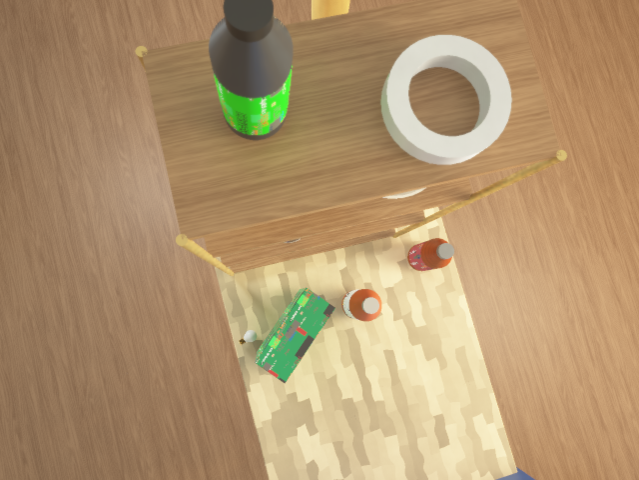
<question>How far away from the viewer does the box at (294, 334) sit? Reply in plain English.</question>
<answer>The depth of the box at (294, 334) is 89.4 cm.</answer>
<question>please estimate depth for the bottle at (252, 67)
Reply in plain English.</question>
<answer>From where the picture was taken, the bottle at (252, 67) is about 33.5 cm away.</answer>
<question>Roughly how far is the bottle at (252, 67) from the box at (294, 334) in the actual scene? Reply in plain English.</question>
<answer>The 3D distance between the bottle at (252, 67) and the box at (294, 334) comes to 62.4 cm.</answer>
<question>Quick one: depth of the spot at (270, 43)? Reply in plain English.</question>
<answer>From where the picture was taken, the spot at (270, 43) is about 32.7 cm away.</answer>
<question>What's the depth of the spot at (429, 381) in this frame? Reply in plain English.</question>
<answer>Looking through the camera, the spot at (429, 381) is about 109.8 cm away.</answer>
<question>When you look at this photo, can you tell me which of the two, the spot at (335, 244) or the spot at (438, 120), is positioned farther away from the camera that took it? Reply in plain English.</question>
<answer>Of the spot at (335, 244) and the spot at (438, 120), the one with the larger depth is the spot at (335, 244).</answer>
<question>Is the spot at (218, 174) nearer the camera than the spot at (441, 231), or is it the reverse? Reply in plain English.</question>
<answer>Between the spot at (441, 231) and the spot at (218, 174), the nearer to the camera turns out to be the spot at (218, 174).</answer>
<question>Determine whether the spot at (365, 317) is located at a distance greater than 40 cm from the camera. Write 1 for yes and 0 for no.</question>
<answer>1</answer>
